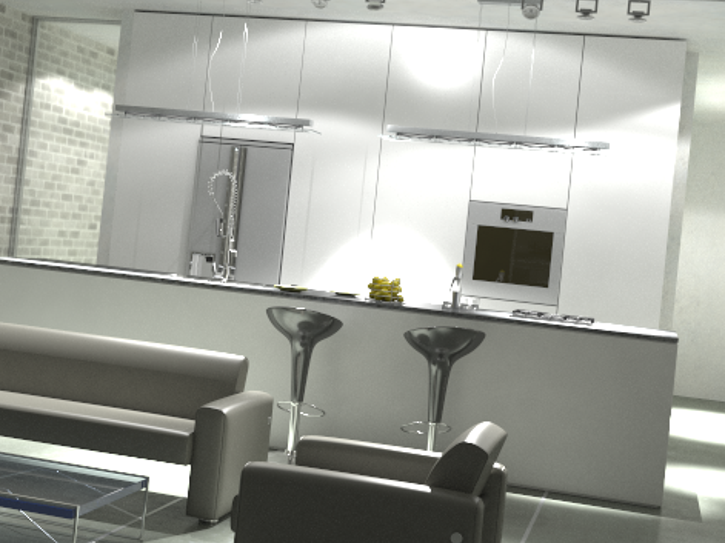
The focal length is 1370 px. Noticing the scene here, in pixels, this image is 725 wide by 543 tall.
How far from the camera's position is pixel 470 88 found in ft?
33.4

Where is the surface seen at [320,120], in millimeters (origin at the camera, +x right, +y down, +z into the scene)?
(-317, -1150, 10393)

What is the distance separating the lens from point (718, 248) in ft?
50.4

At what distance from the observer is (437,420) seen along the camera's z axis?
7.82 m

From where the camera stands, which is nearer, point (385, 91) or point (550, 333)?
point (550, 333)

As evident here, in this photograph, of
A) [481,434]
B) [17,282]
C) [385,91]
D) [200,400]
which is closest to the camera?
[481,434]

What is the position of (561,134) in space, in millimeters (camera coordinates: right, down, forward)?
(1424, -994, 10039)

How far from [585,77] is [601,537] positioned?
4050 mm

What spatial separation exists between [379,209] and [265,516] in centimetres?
573

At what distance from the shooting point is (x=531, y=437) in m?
8.20

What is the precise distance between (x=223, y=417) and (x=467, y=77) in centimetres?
475

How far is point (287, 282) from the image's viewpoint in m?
10.5

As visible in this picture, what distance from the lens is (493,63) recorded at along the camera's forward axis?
10.1 meters

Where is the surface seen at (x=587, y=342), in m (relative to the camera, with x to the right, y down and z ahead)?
(1.29, 0.41, 8.13)

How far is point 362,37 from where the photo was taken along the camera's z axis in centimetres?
1033

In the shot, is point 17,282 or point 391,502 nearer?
point 391,502

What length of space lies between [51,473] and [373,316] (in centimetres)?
314

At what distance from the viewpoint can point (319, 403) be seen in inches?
333

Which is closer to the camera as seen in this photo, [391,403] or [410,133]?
[391,403]

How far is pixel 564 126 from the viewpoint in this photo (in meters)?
10.0

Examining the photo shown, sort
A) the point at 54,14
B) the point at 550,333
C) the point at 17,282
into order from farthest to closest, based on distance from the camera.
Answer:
1. the point at 54,14
2. the point at 17,282
3. the point at 550,333

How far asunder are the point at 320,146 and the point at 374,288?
6.78 feet

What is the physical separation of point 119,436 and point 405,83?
15.9ft
